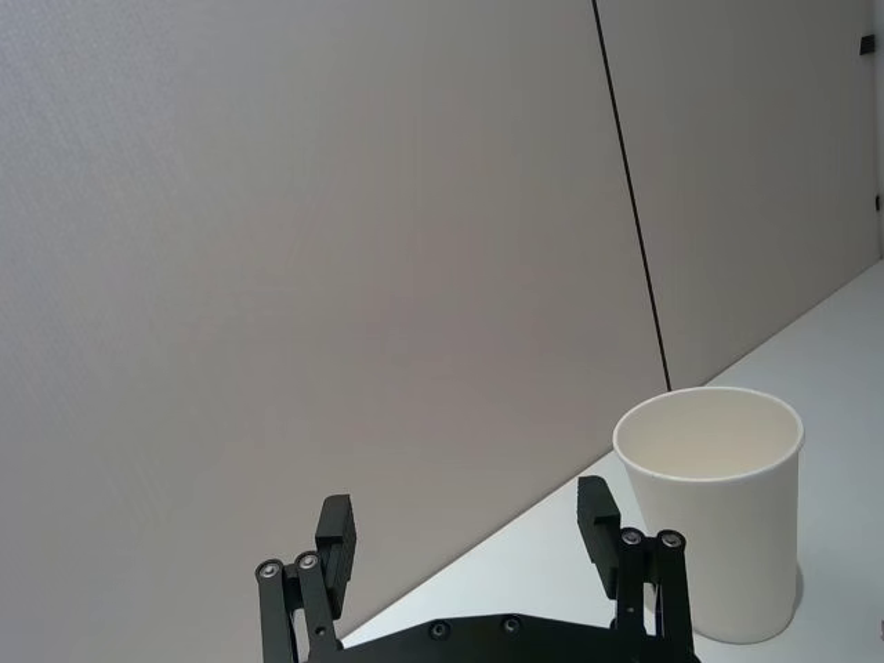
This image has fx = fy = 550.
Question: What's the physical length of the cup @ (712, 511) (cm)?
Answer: ~13.1 centimetres

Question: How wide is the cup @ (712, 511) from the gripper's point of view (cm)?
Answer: ~7.2 centimetres

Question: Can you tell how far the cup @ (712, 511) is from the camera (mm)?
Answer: ~245 millimetres

